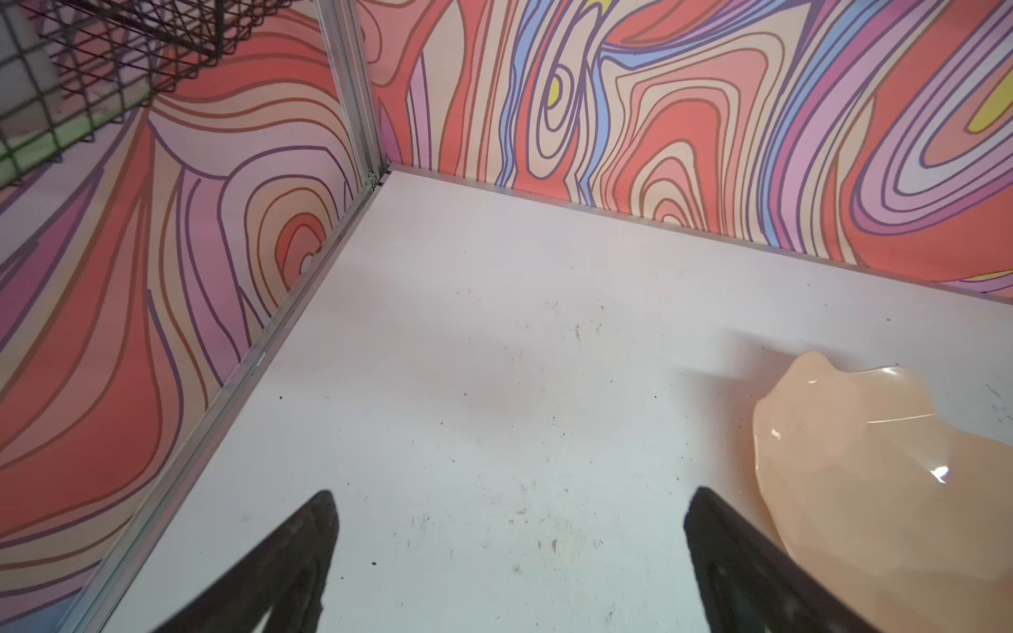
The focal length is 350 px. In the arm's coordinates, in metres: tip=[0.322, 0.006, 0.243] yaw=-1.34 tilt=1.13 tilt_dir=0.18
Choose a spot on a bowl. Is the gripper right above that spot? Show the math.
Bowl: pixel (877, 492)
Spot straight below the gripper: (473, 577)
Gap right in the image: about 0.379 m
Gap up in the image: about 0.060 m
Image right, in the arm's axes = (cos(yaw), sin(yaw)) = (cos(-1.34), sin(-1.34)) = (0.229, -0.973)
Image up, in the arm's axes = (-sin(yaw), cos(yaw)) = (0.973, 0.229)
Move = gap right * image right + gap up * image up = 0.379 * (0.229, -0.973) + 0.060 * (0.973, 0.229) = (0.145, -0.355) m
Target = tip + move = (0.322, 0.006) + (0.145, -0.355) = (0.467, -0.349) m
Length of the move = sqrt(0.145^2 + (-0.355)^2) = 0.383 m
Lined up (within 0.02 m)? 0.383 >= 0.02, so no
